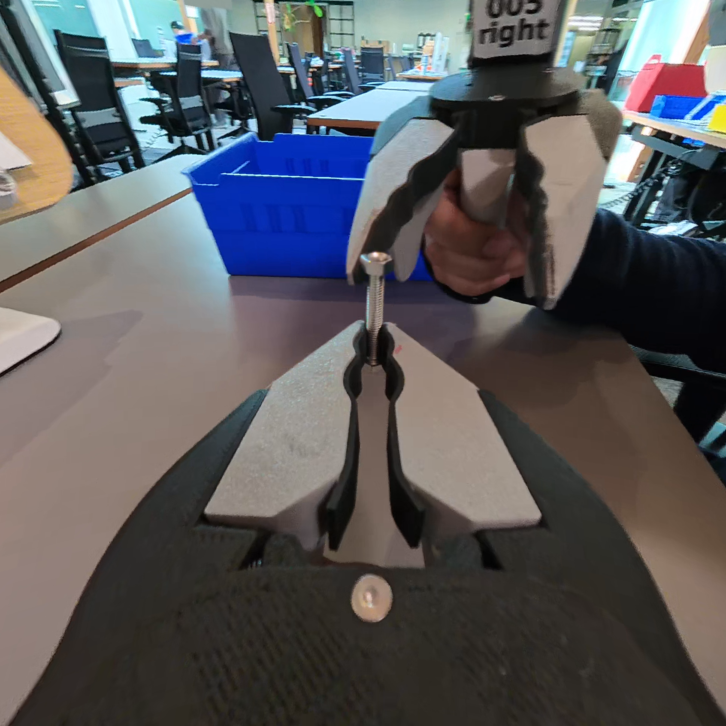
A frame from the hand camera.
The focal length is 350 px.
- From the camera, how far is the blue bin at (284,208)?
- About 31.3 centimetres.
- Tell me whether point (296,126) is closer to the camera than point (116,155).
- No.
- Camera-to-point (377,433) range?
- About 22.1 centimetres.
